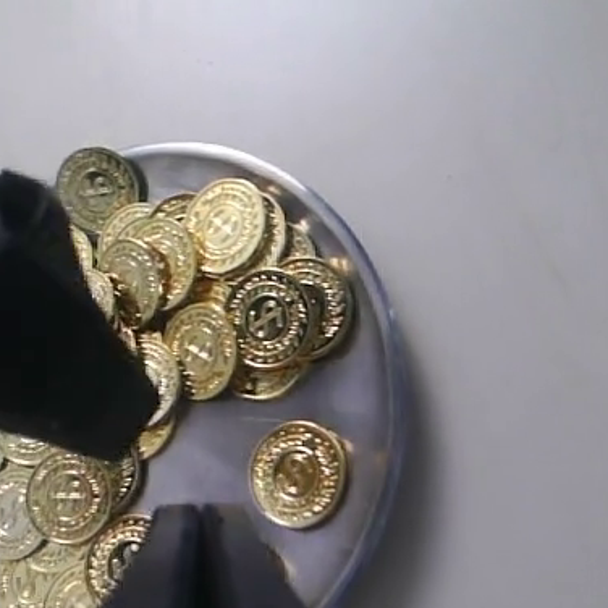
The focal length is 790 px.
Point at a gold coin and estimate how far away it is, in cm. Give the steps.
Pixel: (296, 468)
Edge pixels: (298, 421), (298, 527)
Size in the image = 527 - 421 = 106 px
Real size: about 3.5 cm
Distance = focal length * real size / size in the image = 790 * 3.5 / 106 = 26.1 cm
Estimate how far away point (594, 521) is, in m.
0.22
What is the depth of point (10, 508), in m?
0.30
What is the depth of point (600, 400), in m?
0.23
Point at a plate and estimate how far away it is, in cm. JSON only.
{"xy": [354, 392], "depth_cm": 25.7}
